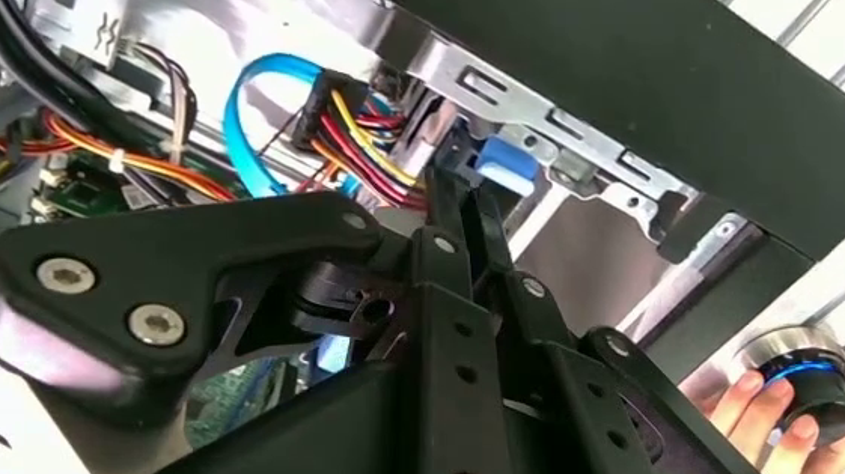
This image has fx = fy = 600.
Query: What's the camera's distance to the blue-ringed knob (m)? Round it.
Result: 0.37 m
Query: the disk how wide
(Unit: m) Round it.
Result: 0.01 m
